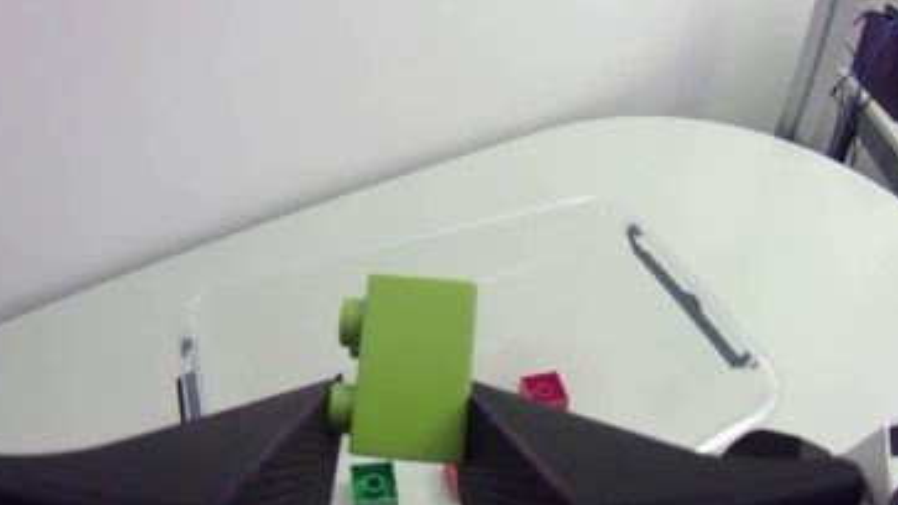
Does the lime green brick fit in 0.87 cm of space side to side? Yes or no?
=> No.
How long is the lime green brick from one end to the other?
=> 3.2 cm end to end.
What's the distance between the lime green brick at x=416, y=362 and the container at x=693, y=310?
=> About 26.8 cm, straight-line.
Can you tell me whether the container or the lime green brick is closer to the camera?
=> The lime green brick is closest.
